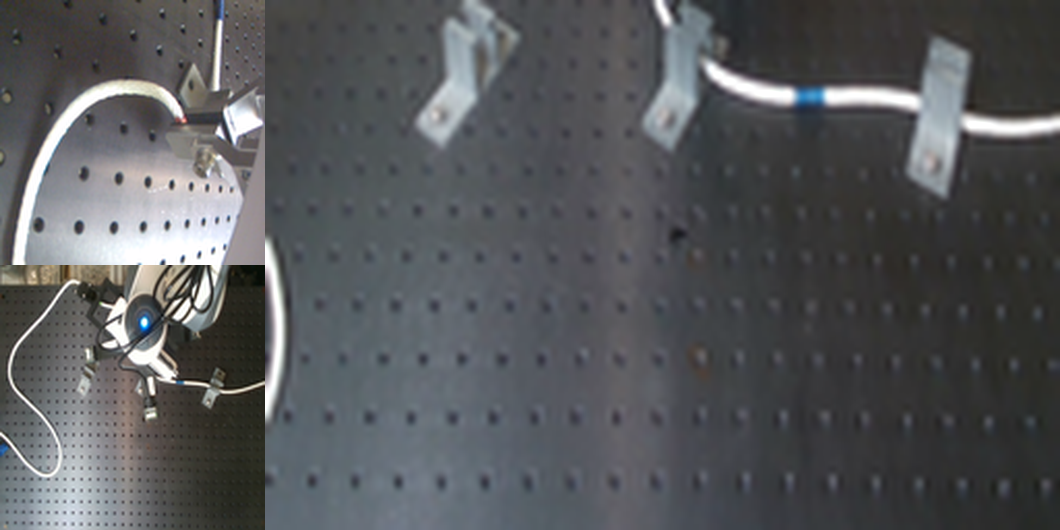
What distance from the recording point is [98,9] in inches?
5.20

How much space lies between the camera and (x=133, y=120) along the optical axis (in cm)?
14.7

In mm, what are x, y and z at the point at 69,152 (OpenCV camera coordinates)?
(-35, 8, 121)

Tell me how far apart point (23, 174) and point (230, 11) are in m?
0.249

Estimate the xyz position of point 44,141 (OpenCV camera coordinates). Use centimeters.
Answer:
(-4.4, 0.3, 10.5)

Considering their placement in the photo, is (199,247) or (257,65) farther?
(257,65)

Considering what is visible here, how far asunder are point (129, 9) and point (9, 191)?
117 mm

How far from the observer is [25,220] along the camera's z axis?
0.322 ft

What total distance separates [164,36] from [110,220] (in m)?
0.110

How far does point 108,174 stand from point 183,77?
8.7 cm

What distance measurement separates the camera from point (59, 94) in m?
0.118

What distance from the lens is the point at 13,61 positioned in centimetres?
10.3

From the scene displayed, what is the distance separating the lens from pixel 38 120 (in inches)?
4.37

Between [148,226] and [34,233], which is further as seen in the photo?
[148,226]

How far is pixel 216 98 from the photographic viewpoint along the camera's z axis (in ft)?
0.589

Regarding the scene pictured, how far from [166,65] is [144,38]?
0.082ft

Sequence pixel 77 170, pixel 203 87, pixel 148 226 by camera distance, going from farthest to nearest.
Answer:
pixel 203 87
pixel 148 226
pixel 77 170

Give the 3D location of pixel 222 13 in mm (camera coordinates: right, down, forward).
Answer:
(96, -95, 206)

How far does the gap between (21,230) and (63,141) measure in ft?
0.140

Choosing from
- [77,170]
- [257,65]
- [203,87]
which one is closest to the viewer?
[77,170]

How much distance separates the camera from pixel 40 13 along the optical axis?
11.1cm

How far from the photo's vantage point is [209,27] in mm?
202

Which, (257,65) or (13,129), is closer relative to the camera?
(13,129)
